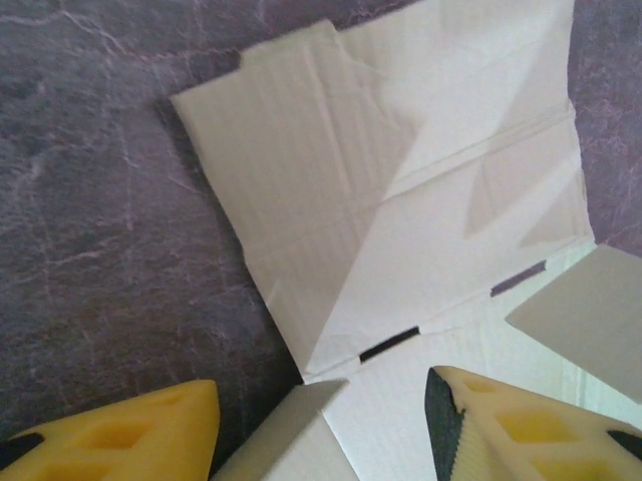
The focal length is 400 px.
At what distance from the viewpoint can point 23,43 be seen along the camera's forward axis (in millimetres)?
70

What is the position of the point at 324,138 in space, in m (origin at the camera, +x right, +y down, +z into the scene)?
(0.002, -0.027, 0.106)

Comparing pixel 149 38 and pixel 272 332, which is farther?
pixel 272 332

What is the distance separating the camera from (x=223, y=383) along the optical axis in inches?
4.33

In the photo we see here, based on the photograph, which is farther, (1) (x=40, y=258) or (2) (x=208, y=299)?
(2) (x=208, y=299)

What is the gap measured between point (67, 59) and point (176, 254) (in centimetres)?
4.5

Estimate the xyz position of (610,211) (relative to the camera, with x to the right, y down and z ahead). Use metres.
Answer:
(0.171, -0.017, 0.227)

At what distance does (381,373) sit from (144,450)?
0.087 meters

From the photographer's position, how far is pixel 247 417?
11.7 centimetres

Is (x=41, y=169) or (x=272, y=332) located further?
(x=272, y=332)

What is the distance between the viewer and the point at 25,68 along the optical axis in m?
0.071

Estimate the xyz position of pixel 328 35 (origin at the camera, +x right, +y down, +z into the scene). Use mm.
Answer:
(3, -52, 99)

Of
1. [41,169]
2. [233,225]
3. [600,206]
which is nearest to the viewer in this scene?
[41,169]

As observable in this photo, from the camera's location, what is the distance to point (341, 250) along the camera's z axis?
0.117 m

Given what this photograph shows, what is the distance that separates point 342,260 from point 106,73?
75 mm

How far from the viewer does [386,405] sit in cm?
13.6

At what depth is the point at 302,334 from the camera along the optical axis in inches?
4.66

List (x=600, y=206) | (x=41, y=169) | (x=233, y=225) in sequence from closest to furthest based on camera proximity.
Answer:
(x=41, y=169) < (x=233, y=225) < (x=600, y=206)

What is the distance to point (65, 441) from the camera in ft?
0.205

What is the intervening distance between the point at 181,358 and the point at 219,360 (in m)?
0.011

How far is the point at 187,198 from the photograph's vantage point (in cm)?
9.3

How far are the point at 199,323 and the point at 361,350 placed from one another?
5.4 cm

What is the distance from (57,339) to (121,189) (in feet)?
0.115
